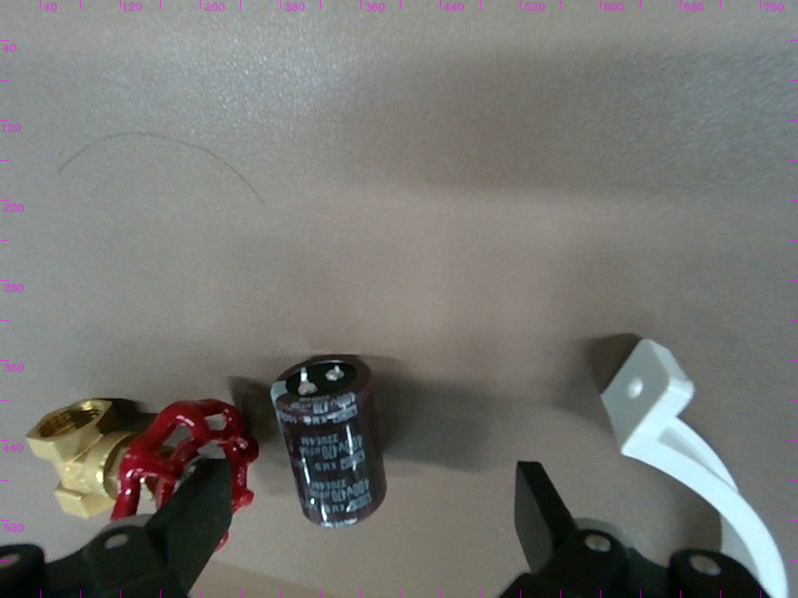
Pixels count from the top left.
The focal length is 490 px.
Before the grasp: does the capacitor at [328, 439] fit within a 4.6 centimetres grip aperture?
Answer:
Yes
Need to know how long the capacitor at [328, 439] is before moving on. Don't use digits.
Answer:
Five centimetres
